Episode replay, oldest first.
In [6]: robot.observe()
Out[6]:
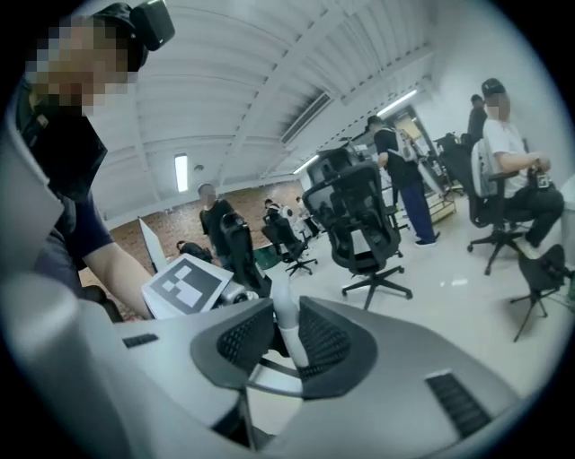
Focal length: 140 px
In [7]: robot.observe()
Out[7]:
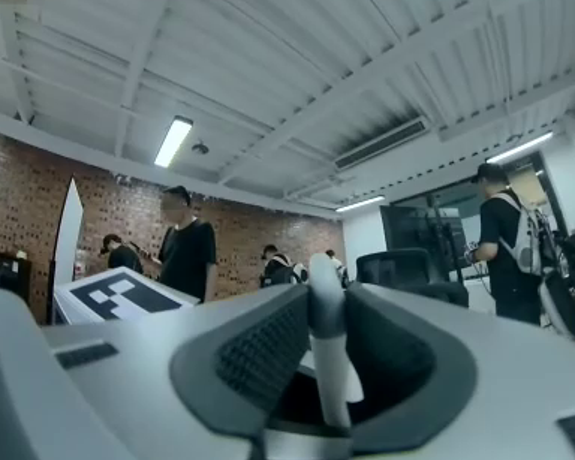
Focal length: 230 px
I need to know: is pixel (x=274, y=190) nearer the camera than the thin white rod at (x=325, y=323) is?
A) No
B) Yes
A) No
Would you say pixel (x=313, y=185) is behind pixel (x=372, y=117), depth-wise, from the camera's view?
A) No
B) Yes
B) Yes
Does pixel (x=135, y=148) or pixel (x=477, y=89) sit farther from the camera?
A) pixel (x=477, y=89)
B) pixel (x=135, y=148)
B) pixel (x=135, y=148)
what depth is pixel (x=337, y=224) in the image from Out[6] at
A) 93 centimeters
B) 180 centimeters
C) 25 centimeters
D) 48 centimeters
A) 93 centimeters
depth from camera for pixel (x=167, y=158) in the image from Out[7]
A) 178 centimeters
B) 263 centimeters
B) 263 centimeters
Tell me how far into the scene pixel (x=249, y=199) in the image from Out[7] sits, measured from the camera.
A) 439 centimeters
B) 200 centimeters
A) 439 centimeters
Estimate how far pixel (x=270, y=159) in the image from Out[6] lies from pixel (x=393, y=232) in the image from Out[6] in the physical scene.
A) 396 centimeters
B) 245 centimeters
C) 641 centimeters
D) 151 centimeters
A) 396 centimeters
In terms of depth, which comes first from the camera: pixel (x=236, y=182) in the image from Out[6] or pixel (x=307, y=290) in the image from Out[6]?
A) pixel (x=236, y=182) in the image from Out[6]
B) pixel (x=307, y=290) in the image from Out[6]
B) pixel (x=307, y=290) in the image from Out[6]
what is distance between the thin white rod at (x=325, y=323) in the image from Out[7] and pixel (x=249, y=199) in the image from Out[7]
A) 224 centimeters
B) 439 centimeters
B) 439 centimeters
